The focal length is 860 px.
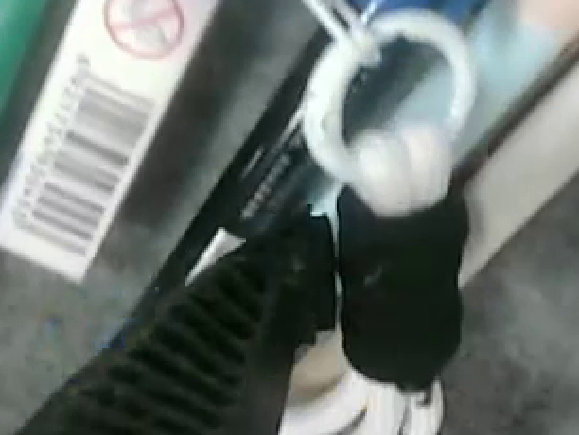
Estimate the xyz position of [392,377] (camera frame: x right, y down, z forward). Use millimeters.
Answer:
(14, 21, 117)

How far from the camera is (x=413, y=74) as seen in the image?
0.109 m

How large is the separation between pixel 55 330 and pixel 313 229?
6.1 cm

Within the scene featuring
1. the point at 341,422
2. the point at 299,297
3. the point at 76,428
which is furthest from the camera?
the point at 341,422

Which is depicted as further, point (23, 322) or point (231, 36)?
point (23, 322)

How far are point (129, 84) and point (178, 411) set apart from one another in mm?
42

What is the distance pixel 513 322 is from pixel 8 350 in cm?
8.8

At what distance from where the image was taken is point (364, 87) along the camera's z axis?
10.9 centimetres

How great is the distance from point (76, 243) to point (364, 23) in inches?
2.10

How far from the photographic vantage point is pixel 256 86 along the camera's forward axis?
12.5cm

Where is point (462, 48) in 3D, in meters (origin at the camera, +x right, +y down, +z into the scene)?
(0.021, -0.021, 0.102)

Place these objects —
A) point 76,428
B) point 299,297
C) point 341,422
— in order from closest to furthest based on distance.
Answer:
point 76,428 → point 299,297 → point 341,422

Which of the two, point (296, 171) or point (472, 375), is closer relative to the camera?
point (296, 171)

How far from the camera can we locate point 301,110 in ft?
0.365

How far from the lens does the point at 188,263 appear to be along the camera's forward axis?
128mm

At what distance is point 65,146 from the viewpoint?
0.391ft

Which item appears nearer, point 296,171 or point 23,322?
point 296,171

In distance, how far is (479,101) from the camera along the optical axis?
0.110 metres

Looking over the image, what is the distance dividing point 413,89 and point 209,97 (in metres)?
0.032

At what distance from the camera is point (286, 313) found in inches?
4.46

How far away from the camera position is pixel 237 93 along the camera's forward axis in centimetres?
12.6

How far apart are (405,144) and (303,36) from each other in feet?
0.085

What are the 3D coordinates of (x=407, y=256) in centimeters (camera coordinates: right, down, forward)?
(1.5, 0.5, 10.8)
